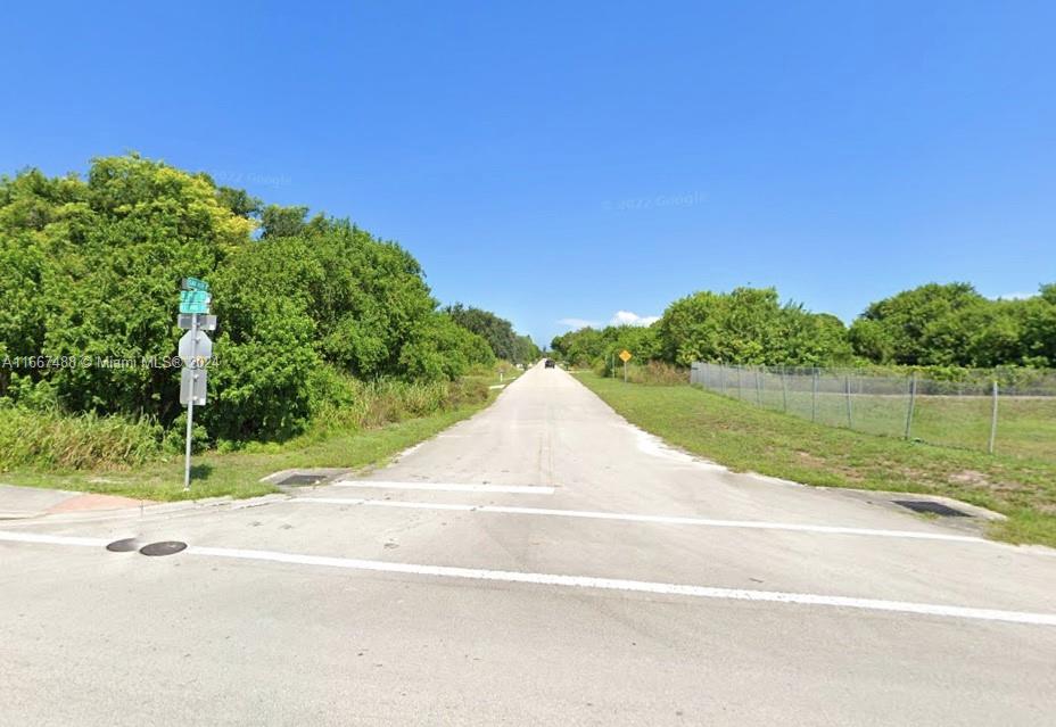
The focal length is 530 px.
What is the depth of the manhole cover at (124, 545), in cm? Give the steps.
Endpoints: (105, 547), (138, 544)
Actual size ≈ 35.0 cm
Apparent size = √((138 − 105)² + (547 − 544)²) = 33 px
Distance from the camera = focal length × actual size / apparent size = 530 × 35.0 / 33 = 562.1 cm
